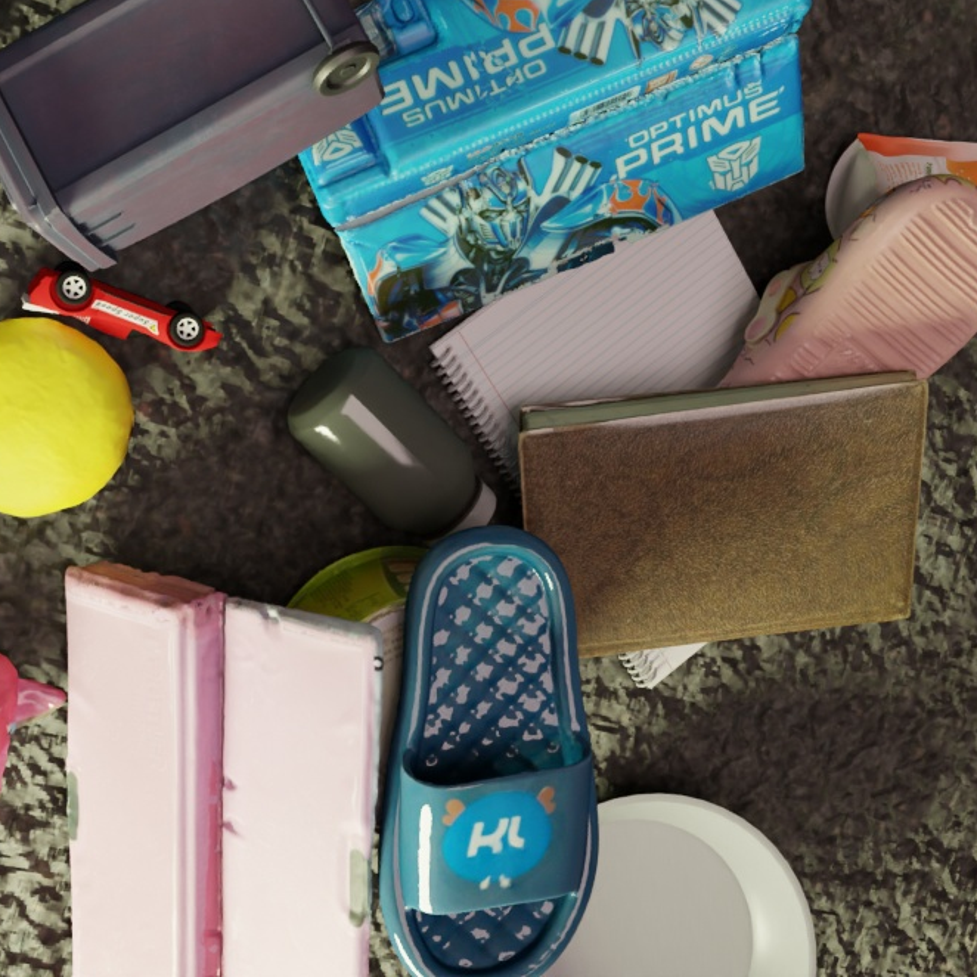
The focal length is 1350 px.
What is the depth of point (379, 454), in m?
0.652
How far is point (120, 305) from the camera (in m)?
0.625
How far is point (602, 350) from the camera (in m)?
0.747
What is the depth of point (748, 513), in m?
0.705
